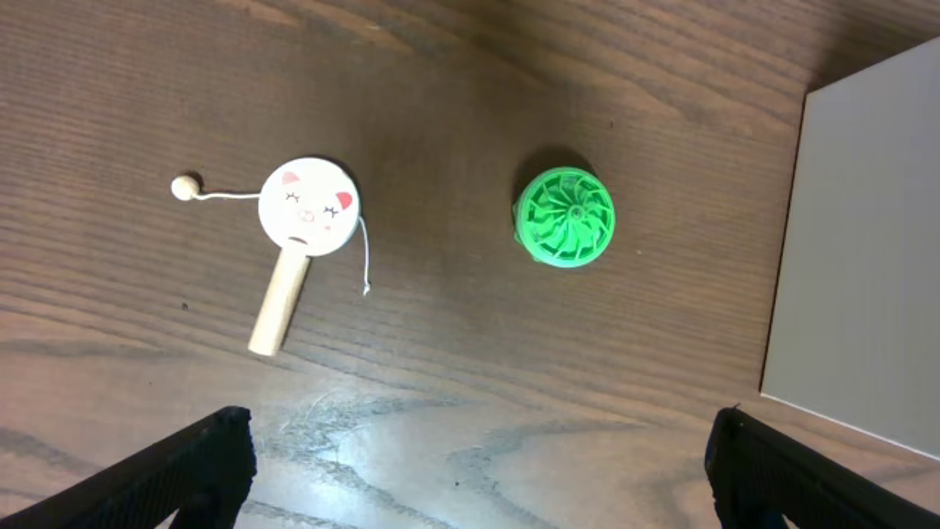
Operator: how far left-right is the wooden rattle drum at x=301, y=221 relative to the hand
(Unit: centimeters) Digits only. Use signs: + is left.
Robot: +8.7
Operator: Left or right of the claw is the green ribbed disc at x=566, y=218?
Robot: right
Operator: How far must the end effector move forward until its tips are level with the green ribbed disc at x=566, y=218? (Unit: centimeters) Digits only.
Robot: 15.6
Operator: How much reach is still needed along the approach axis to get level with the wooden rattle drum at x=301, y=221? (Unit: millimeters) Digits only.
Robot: 156
